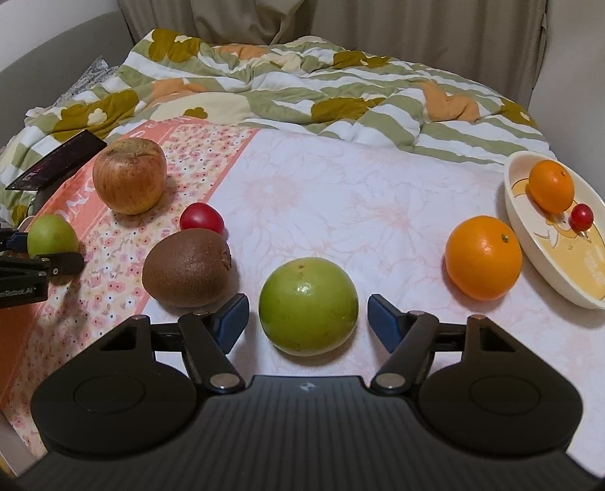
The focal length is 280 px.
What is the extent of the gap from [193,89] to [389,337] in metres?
0.89

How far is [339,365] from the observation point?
15.1 centimetres

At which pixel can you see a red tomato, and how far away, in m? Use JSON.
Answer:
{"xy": [200, 218], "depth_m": 0.192}

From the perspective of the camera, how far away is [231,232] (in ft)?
0.70

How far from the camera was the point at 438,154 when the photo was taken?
1.932 ft

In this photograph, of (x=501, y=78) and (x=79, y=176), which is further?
(x=501, y=78)

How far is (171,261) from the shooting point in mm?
154

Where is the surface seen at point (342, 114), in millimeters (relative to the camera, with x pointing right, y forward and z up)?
(86, 642, 287)

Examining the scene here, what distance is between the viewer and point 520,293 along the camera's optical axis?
0.566ft

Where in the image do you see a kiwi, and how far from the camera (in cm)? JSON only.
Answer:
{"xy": [187, 268], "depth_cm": 15.1}

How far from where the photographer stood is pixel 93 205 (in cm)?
23.4

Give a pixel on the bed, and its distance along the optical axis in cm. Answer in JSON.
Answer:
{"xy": [340, 196], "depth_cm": 23.4}

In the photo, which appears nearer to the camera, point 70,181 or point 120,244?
point 120,244

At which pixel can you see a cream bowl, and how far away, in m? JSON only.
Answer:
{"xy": [529, 242], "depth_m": 0.169}

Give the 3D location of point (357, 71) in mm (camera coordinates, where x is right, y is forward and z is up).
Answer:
(179, 863, 561)

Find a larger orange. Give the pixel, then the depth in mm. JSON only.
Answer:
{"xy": [483, 258], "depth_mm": 150}

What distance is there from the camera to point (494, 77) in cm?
101.2

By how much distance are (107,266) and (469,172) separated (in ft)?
1.17

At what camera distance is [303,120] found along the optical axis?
2.139ft

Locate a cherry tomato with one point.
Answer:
(581, 216)

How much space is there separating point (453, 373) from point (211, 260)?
137 mm

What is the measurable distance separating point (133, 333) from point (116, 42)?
1.70 m

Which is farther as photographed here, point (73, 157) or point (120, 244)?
point (73, 157)
